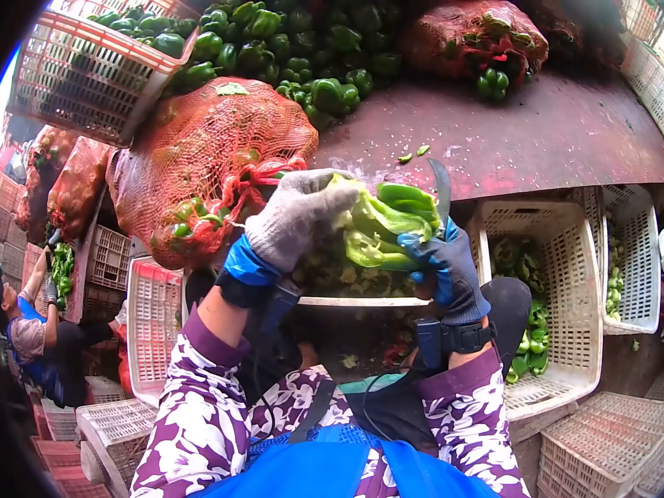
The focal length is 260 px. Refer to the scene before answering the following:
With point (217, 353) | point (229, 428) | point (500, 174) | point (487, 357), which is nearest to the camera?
point (229, 428)

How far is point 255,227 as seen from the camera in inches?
10.38

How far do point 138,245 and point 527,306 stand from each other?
3.156 ft

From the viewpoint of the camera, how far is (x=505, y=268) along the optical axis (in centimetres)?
64.7

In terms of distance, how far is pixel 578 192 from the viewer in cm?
54.1

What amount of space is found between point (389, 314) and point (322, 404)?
1.475ft

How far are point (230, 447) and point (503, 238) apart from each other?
84.8 cm

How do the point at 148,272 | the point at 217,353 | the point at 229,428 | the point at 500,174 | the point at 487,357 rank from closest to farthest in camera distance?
the point at 229,428, the point at 487,357, the point at 217,353, the point at 500,174, the point at 148,272

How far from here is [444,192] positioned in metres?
0.290

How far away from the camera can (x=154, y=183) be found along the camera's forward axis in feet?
1.178

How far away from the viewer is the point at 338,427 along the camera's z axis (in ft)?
1.053

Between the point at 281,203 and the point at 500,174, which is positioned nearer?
the point at 281,203

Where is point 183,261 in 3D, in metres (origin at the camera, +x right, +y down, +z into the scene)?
(-0.253, 0.022, 0.381)

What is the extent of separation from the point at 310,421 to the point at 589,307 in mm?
697

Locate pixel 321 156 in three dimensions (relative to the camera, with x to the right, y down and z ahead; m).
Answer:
(-0.026, -0.206, 0.549)

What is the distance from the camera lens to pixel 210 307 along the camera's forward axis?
0.272 metres

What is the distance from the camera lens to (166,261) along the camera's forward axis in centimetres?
37.1

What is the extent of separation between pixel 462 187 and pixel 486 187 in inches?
2.07

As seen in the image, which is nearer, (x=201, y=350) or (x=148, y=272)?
(x=201, y=350)

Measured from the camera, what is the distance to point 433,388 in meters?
0.288

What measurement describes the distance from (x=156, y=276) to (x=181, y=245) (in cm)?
70.2

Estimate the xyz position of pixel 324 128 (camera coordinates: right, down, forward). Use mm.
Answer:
(-23, -280, 552)
